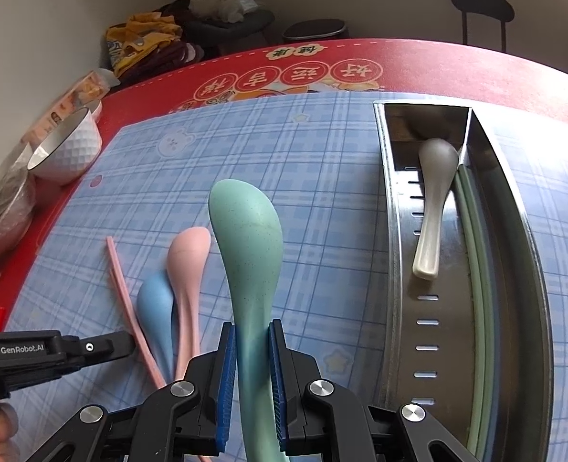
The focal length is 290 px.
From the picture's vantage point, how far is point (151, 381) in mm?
174

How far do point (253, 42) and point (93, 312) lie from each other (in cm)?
116.5

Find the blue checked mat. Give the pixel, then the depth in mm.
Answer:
(303, 160), 264 mm

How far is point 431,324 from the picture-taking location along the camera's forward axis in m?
0.155

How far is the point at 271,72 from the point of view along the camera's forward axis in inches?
15.80

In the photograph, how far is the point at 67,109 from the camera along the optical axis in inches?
21.92

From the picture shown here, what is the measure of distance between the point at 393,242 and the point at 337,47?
15.89 inches

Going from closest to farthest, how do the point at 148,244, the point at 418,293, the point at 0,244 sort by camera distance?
the point at 418,293
the point at 148,244
the point at 0,244

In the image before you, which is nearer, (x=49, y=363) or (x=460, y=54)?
(x=49, y=363)

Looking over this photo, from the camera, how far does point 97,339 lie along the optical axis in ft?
0.505

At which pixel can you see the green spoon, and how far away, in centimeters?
(251, 270), 11.8 centimeters

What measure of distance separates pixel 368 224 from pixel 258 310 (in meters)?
0.122

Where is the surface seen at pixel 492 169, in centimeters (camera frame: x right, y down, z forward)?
(15.6, -5.0, 17.6)

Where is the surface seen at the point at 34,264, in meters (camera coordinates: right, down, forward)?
(-0.345, 0.037, 0.301)

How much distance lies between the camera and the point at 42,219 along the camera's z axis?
1.203ft

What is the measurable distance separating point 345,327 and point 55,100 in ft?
2.934

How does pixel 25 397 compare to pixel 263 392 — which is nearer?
pixel 263 392

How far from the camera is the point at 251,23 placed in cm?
83.1

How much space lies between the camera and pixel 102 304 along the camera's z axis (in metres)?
0.227

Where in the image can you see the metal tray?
(537, 280)
